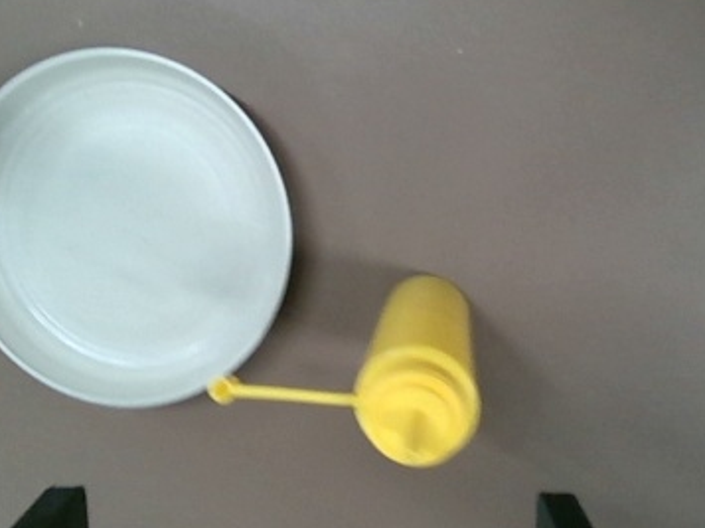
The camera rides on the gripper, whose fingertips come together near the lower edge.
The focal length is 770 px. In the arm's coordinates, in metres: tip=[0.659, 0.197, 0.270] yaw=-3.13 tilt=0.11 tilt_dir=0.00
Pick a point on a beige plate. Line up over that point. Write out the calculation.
Beige plate: pixel (119, 222)
Spot straight below the gripper: (391, 305)
Error right in the image ≈ -0.161 m
Error up in the image ≈ 0.035 m
Image right, in the arm's axes = (cos(yaw), sin(yaw)) = (cos(-3.13), sin(-3.13)) = (-1.000, -0.012)
Image up, in the arm's axes = (-sin(yaw), cos(yaw)) = (0.012, -1.000)
Move = error right * image right + error up * image up = -0.161 * (-1.000, -0.012) + 0.035 * (0.012, -1.000) = (0.161, -0.033) m
Goal = tip + move = (0.659, 0.197) + (0.161, -0.033) = (0.820, 0.164) m
Distance to move = sqrt(0.161^2 + (-0.033)^2) = 0.164 m
Lined up before moving (within 0.02 m)? 0.164 >= 0.02, so no
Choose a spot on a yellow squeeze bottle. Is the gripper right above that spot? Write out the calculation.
Yellow squeeze bottle: pixel (419, 366)
Spot straight below the gripper: (391, 305)
Error right in the image ≈ 0.016 m
Error up in the image ≈ -0.006 m
Image right, in the arm's axes = (cos(yaw), sin(yaw)) = (cos(-3.13), sin(-3.13)) = (-1.000, -0.012)
Image up, in the arm's axes = (-sin(yaw), cos(yaw)) = (0.012, -1.000)
Move = error right * image right + error up * image up = 0.016 * (-1.000, -0.012) + (-0.006) * (0.012, -1.000) = (-0.016, 0.006) m
Goal = tip + move = (0.659, 0.197) + (-0.016, 0.006) = (0.643, 0.203) m
Distance to move = sqrt((-0.016)^2 + 0.006^2) = 0.017 m
Lined up (within 0.02 m)? 0.017 < 0.02, so yes
